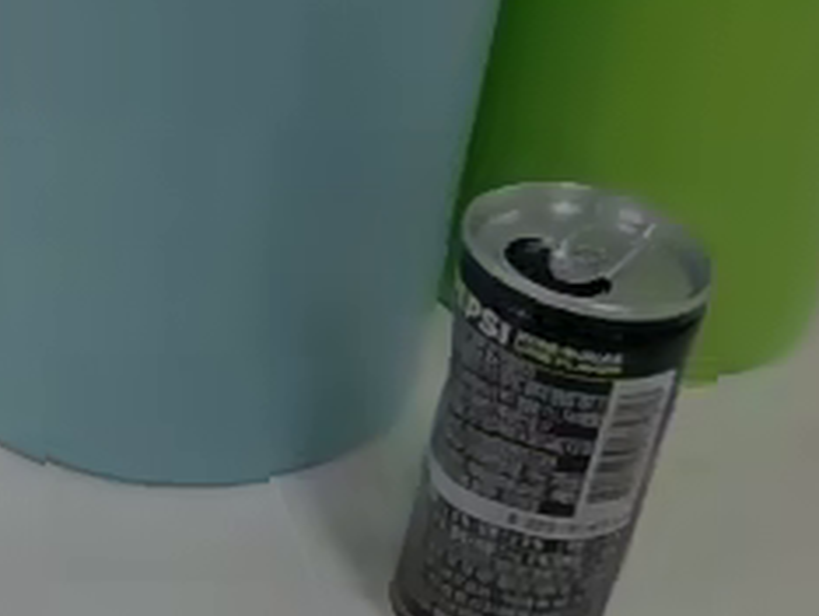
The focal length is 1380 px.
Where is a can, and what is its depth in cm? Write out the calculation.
Pixel: (568, 351)
Opposite edges: (440, 412), (656, 454)
Size in the image = sqrt((656 - 440)**2 + (454 - 412)**2) = 220 px
Physical size ~ 4.6 cm
Depth = focal length * physical size / size in the image = 1380 * 4.6 / 220 = 28.9 cm
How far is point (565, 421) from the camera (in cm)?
27.4
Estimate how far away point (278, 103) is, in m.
0.300
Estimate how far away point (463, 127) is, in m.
0.351
